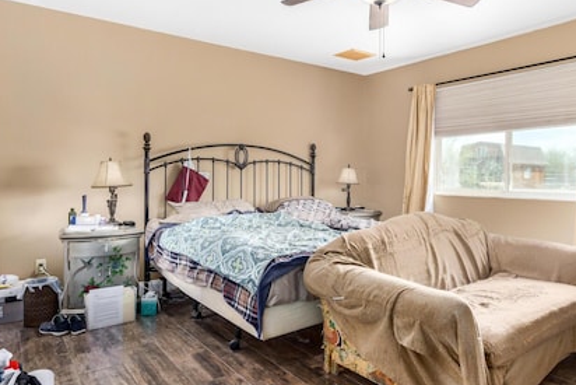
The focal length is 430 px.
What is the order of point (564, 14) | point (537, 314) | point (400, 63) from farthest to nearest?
point (400, 63) → point (564, 14) → point (537, 314)

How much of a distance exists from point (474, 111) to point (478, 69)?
46 centimetres

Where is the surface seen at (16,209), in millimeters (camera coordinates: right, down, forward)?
(-2253, 129, 3919)

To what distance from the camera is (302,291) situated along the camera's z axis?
8.93 ft

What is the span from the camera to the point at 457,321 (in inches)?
67.3

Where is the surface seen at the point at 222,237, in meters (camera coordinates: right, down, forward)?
(-0.46, 0.32, 3.22)

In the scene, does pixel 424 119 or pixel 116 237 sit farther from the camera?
pixel 424 119

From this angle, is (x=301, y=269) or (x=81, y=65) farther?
(x=81, y=65)

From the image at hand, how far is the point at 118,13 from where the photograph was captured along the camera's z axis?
400cm

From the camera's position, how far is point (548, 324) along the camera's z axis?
212cm

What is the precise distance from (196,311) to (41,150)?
1.94 metres

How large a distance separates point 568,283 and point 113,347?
304 centimetres

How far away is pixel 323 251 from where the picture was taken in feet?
8.18

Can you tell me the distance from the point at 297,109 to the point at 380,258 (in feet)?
10.6

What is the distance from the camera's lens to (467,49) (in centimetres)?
460

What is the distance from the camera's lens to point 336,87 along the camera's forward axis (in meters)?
5.77

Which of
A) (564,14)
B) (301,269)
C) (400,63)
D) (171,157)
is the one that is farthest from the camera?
(400,63)

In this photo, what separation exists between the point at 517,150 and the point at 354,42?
207 cm

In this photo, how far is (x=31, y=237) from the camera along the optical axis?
398 centimetres

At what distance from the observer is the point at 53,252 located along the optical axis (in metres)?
4.06

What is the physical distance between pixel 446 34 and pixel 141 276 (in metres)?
3.88

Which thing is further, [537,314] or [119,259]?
[119,259]

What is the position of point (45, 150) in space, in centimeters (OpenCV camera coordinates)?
(-207, -37, 399)
